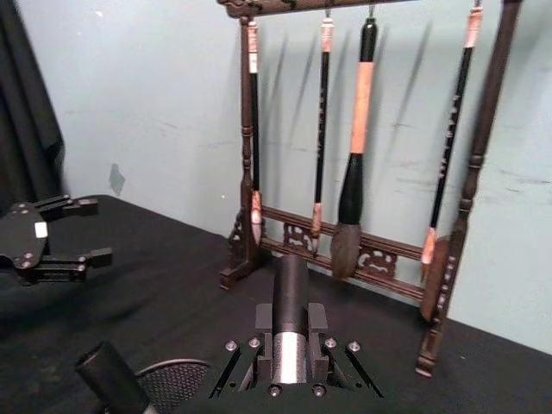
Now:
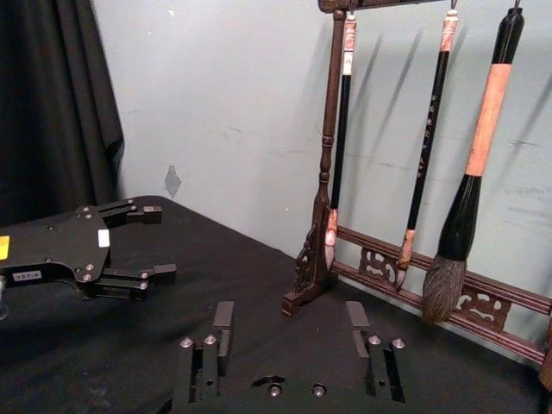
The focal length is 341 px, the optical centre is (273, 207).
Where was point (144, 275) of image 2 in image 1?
[82, 259]
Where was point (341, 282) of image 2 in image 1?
[274, 257]
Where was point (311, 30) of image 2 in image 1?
[229, 32]
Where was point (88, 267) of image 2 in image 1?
[27, 256]
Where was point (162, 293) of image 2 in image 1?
[108, 281]
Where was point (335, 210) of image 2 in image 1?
[258, 192]
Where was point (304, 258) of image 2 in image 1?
[236, 237]
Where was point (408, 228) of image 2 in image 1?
[315, 202]
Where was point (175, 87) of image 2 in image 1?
[110, 86]
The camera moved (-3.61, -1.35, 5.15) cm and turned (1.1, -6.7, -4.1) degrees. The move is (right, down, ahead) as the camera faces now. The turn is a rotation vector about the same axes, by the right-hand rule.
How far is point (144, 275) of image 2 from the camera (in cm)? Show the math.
Match in image 1: (82, 259)
Lens distortion: small
With the camera's turn undone = (82, 259) rotated by (-1.1, 6.7, 4.1) degrees = (128, 251)
Shift in y = 251 - 275 = -24 px
Pixels from centre = 251 - 207 = 44 px
Depth = (focal length * move down - pixels from centre * move ahead) / shift = (341 * (-1.35) - 44 * 5.15) / (-24) = (-460.35 - 226.6) / (-24) = -686.95 / (-24) = 28.6 cm
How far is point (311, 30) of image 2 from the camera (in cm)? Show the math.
Match in image 1: (229, 32)
Lens distortion: small
With the camera's turn undone = (229, 32) rotated by (-1.1, 6.7, 4.1) degrees = (281, 40)
Shift in x = 281 - 311 = -30 px
Pixels from centre = 281 - 273 = 8 px
Depth = (focal length * move right - pixels from centre * move ahead) / shift = (341 * (-3.61) - 8 * 5.15) / (-30) = (-1231.01 - 41.2) / (-30) = -1272.21 / (-30) = 42.4 cm
